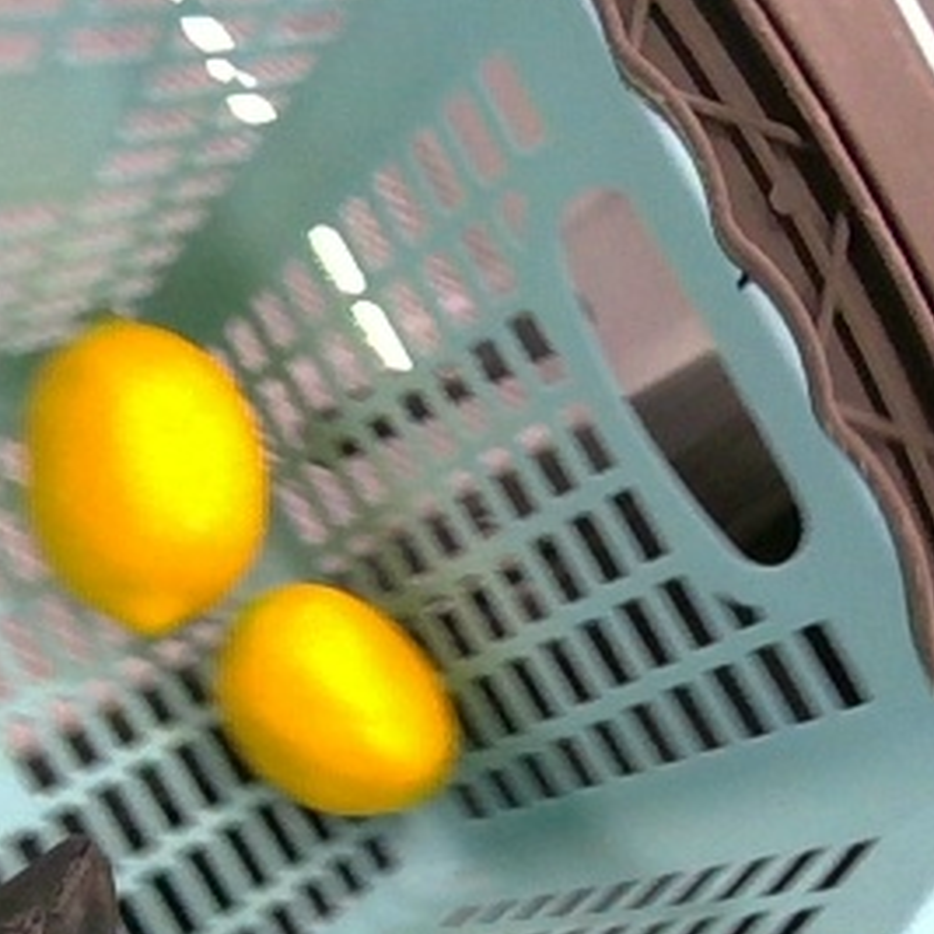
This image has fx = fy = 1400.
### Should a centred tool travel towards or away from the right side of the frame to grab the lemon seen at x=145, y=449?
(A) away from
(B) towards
A

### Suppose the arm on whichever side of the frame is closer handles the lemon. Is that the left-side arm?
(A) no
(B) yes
B

